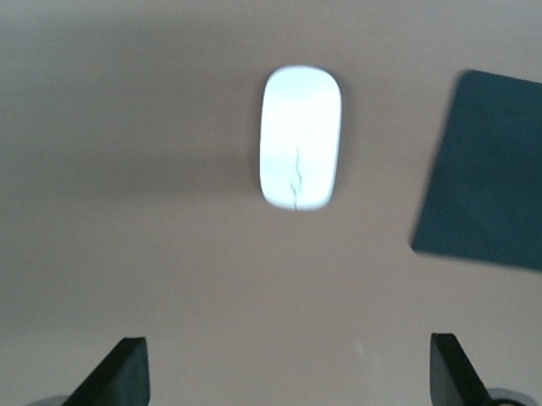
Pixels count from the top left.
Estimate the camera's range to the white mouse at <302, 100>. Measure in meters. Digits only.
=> 0.36
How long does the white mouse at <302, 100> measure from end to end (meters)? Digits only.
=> 0.11
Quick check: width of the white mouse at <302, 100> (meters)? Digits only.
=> 0.06
